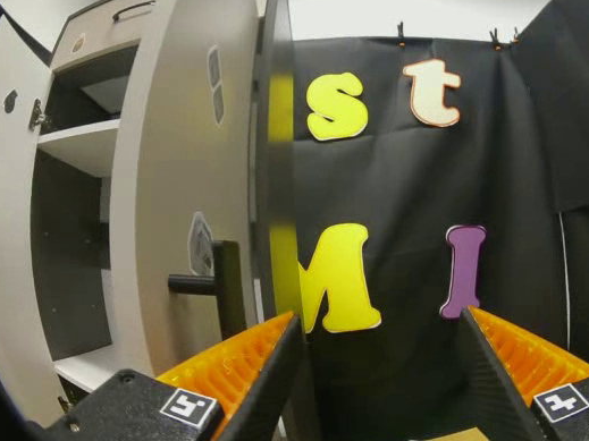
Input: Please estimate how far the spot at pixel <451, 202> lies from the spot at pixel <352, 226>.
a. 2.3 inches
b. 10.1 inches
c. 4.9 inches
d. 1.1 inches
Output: b. 10.1 inches
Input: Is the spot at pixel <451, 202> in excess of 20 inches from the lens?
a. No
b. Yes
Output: b. Yes
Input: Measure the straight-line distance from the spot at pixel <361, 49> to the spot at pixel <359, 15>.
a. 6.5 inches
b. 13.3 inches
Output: b. 13.3 inches
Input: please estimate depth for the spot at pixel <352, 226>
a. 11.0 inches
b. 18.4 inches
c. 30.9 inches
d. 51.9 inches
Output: c. 30.9 inches
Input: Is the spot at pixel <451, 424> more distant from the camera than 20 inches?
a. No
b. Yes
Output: b. Yes
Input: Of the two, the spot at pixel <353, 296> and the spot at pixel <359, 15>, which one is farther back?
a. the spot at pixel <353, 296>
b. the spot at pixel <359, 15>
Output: b. the spot at pixel <359, 15>
